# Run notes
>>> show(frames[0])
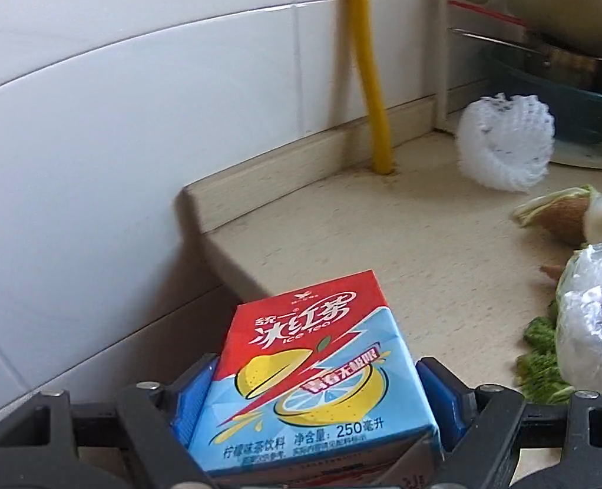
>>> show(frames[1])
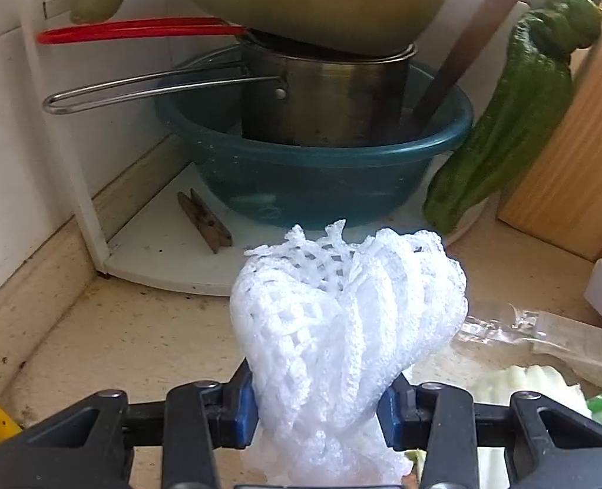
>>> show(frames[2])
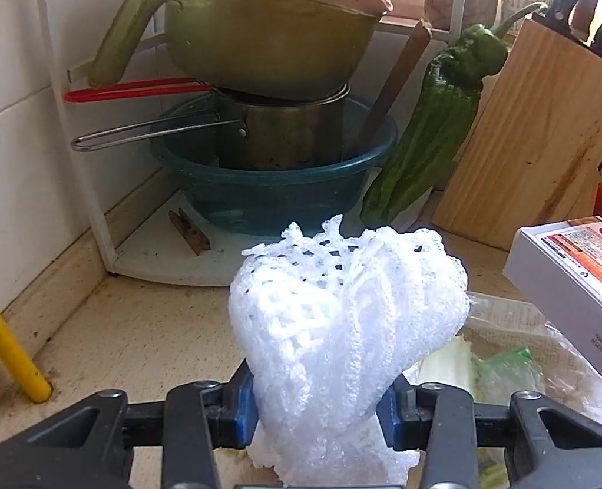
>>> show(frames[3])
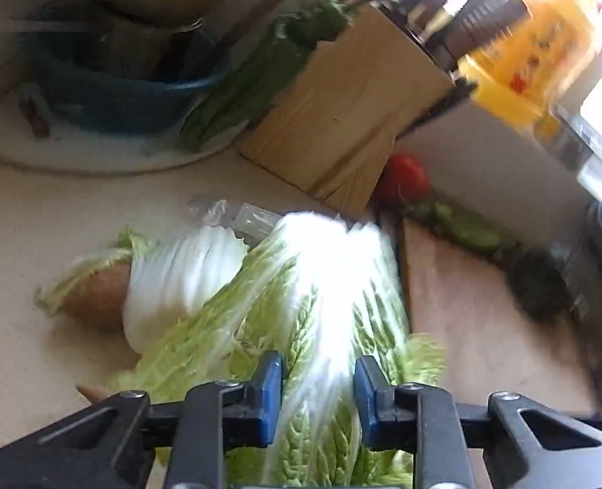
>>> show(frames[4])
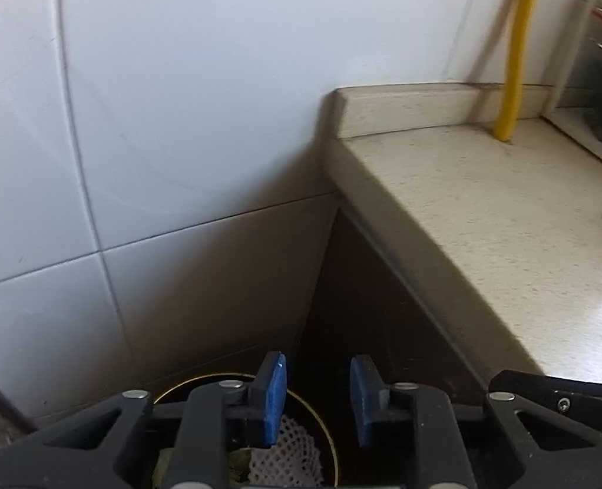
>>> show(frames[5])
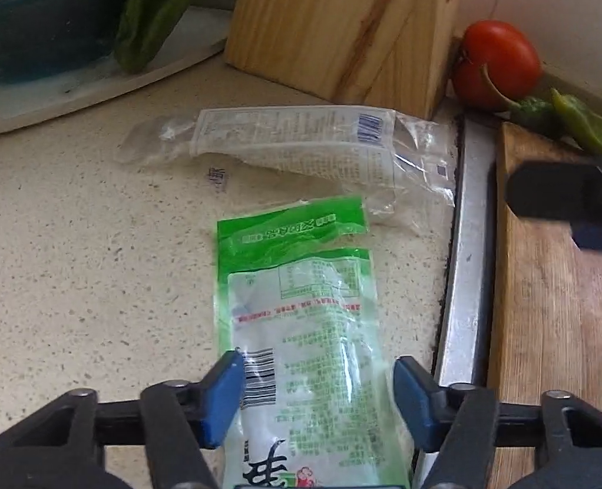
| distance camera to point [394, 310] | 189 mm |
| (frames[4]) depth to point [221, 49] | 266 mm |
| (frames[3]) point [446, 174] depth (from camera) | 562 mm |
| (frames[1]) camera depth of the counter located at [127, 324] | 243 mm |
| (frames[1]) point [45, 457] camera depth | 62 mm |
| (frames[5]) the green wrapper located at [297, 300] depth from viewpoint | 176 mm |
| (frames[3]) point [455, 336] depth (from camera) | 401 mm |
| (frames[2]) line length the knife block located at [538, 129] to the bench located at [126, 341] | 358 mm |
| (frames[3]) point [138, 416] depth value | 81 mm |
